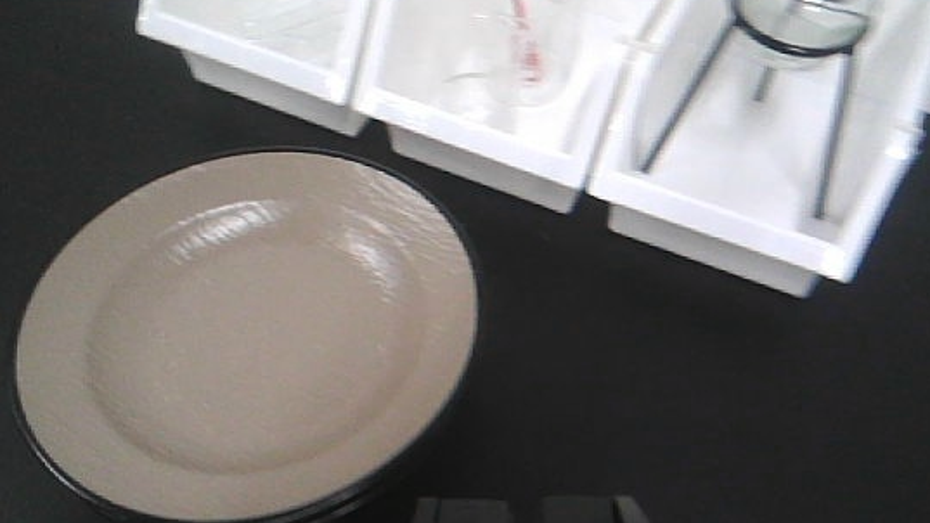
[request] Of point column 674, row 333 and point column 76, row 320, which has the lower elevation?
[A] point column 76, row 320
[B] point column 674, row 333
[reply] B
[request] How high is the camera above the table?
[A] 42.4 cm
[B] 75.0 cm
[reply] A
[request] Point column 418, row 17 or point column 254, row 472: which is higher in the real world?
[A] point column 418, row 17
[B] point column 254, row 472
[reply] A
